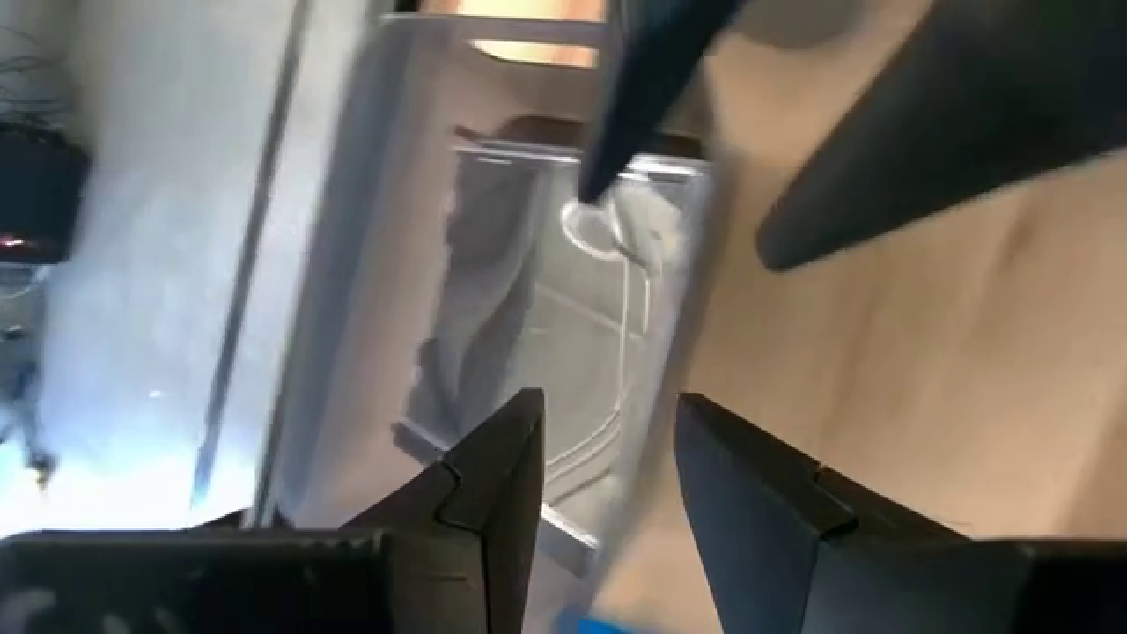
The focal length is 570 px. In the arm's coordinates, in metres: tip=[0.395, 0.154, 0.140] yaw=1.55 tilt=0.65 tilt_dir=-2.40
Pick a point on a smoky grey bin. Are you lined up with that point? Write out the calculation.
Smoky grey bin: pixel (353, 265)
Going straight down, the gripper lands at: (749, 402)
Gap right in the picture ≈ -0.212 m
Gap up in the picture ≈ 0.075 m
Picture right, in the arm's axes = (cos(yaw), sin(yaw)) = (cos(1.55), sin(1.55)) = (0.021, 1.000)
Picture up, in the arm's axes = (-sin(yaw), cos(yaw)) = (-1.000, 0.021)
Move = gap right × picture right + gap up × picture up = -0.212 × (0.021, 1.000) + 0.075 × (-1.000, 0.021) = (-0.079, -0.210) m
Target = tip + move = (0.395, 0.154) + (-0.079, -0.210) = (0.316, -0.056) m
Distance to move = √((-0.079)² + (-0.210)²) = 0.224 m
Lined up (within 0.02 m)? 0.224 ≥ 0.02, so no
